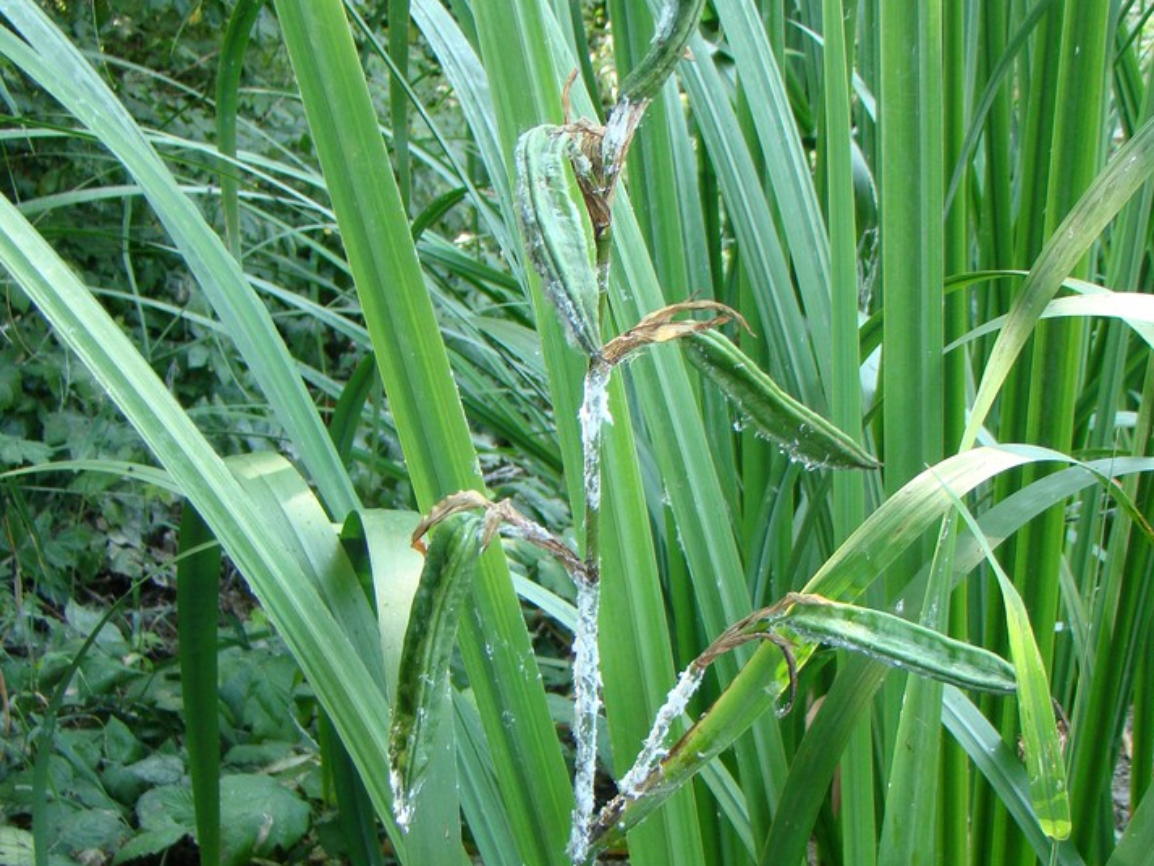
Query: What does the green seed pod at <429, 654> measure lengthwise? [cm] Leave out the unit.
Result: 7.2
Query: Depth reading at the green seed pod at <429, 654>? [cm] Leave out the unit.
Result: 43.5
